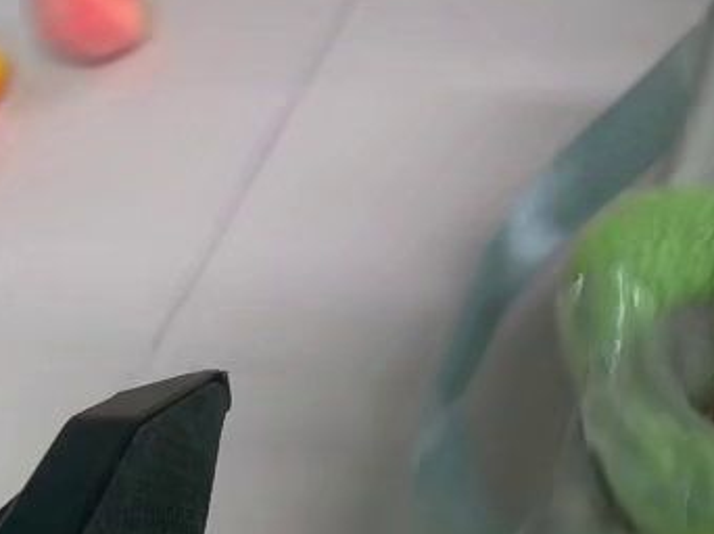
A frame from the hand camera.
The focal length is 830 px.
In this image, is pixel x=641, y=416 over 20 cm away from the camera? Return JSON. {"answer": false}
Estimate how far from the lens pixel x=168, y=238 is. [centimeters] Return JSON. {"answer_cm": 41.4}
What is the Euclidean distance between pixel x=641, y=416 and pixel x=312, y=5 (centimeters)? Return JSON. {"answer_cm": 38.5}
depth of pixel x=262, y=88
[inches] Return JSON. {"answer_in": 17.6}
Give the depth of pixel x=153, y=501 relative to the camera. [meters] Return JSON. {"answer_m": 0.078}
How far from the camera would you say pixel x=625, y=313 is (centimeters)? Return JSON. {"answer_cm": 13.1}
